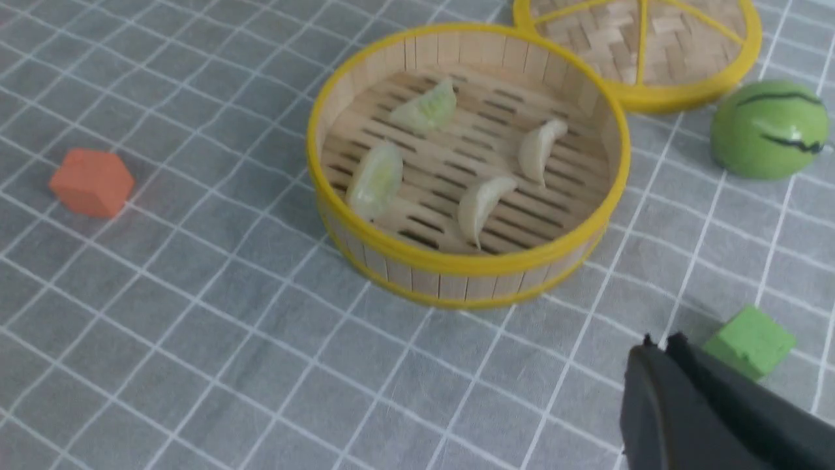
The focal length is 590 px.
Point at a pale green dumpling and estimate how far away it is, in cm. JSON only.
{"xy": [425, 113], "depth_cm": 45.9}
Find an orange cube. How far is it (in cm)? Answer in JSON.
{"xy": [91, 183], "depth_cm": 40.8}
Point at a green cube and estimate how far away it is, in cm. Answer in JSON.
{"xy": [752, 343], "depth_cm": 35.5}
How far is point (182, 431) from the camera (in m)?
0.359
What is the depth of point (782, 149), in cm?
41.7
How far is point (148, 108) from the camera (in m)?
0.498
